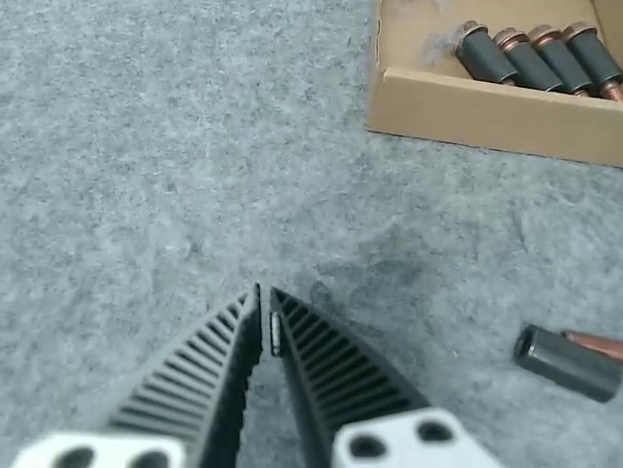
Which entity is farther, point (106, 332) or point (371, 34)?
point (371, 34)

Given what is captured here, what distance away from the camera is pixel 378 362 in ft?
0.327

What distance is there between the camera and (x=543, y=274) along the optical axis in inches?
7.53

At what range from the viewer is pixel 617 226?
7.95 inches

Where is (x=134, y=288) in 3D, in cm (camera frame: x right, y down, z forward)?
(-7.3, 2.1, 18.2)

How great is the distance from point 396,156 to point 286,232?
0.068 meters

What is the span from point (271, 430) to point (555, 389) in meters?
0.110

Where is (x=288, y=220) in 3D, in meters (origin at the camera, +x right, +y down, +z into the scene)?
(-0.010, -0.008, 0.198)

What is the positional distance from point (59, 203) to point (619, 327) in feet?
0.807

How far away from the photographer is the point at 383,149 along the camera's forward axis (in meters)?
0.217

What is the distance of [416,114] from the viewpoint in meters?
0.208

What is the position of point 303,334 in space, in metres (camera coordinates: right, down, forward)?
(-0.002, 0.025, 0.112)

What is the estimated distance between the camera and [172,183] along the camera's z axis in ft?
0.670

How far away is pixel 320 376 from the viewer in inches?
3.79

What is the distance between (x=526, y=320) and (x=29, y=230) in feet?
0.704

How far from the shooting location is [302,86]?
0.764ft

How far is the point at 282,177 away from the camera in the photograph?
208 mm

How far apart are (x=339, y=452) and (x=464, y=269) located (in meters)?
0.135

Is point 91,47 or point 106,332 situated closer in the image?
point 106,332

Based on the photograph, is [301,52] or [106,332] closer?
[106,332]

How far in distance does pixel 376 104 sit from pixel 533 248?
0.096 meters
